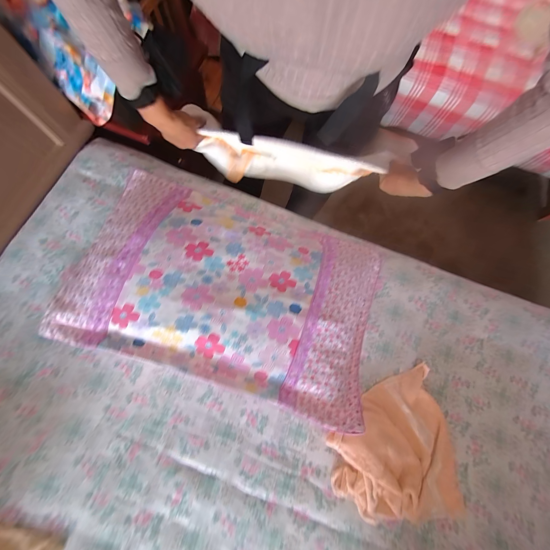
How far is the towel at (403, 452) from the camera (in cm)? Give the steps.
Edge pixels: (385, 378), (415, 523)
Physical size ≈ 31.9 cm
Size in pixels = sqrt((415 - 385)^2 + (523 - 378)^2) = 148 px
Focal length ≈ 230 px
Depth = focal length * physical size / size in pixels = 230 * 31.9 / 148 = 49.6 cm
